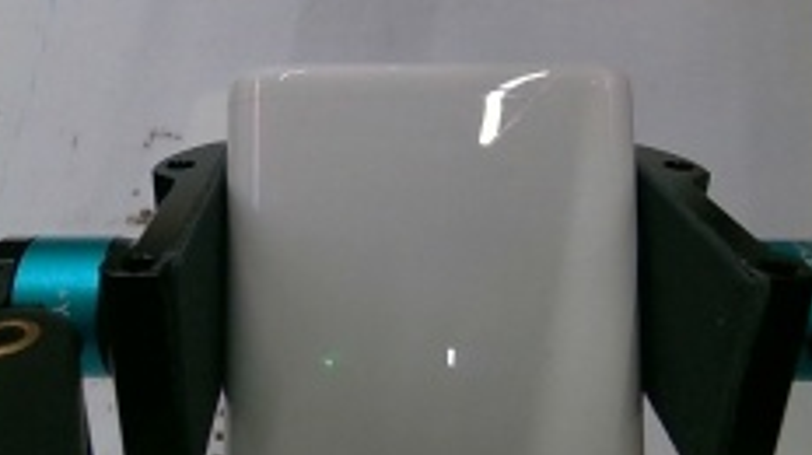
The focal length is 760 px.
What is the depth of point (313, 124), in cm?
7.7
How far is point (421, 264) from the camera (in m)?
0.075
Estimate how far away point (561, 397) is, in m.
0.075
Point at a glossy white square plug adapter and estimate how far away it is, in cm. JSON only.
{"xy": [439, 397], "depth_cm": 7.6}
